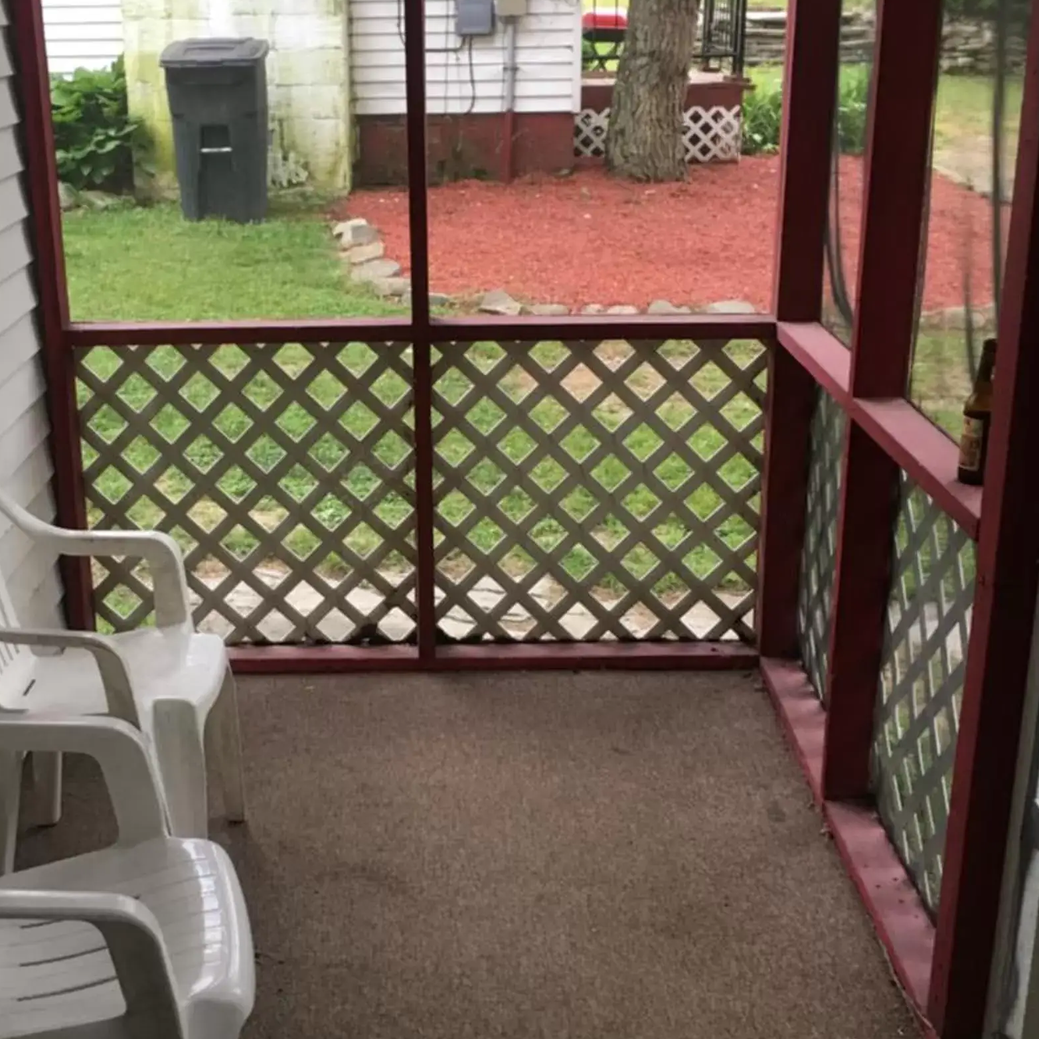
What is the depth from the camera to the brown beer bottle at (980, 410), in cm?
217.8
